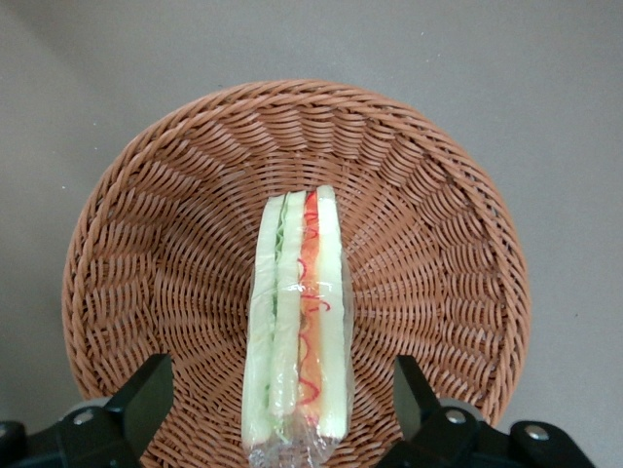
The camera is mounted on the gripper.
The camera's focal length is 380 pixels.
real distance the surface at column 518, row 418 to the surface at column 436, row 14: 0.317 m
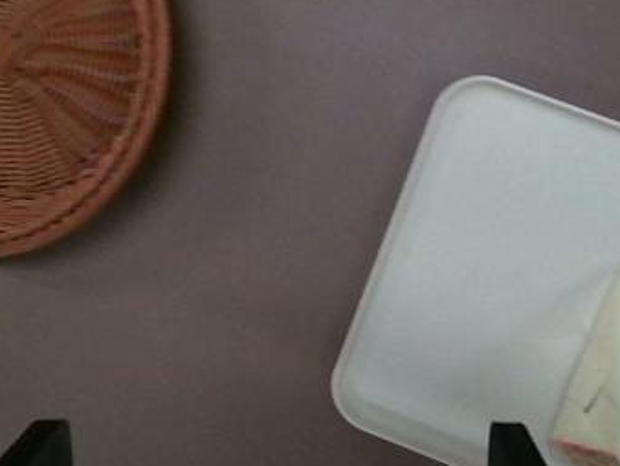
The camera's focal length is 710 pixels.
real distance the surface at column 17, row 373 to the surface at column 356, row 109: 0.337 m
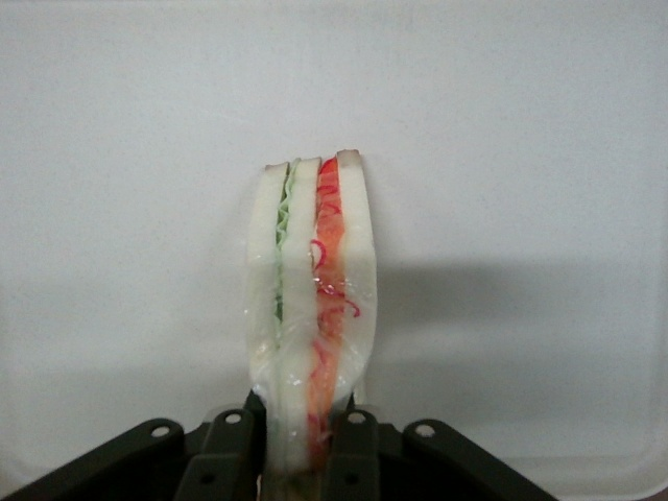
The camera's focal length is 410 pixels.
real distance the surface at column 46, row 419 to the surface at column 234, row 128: 0.186 m
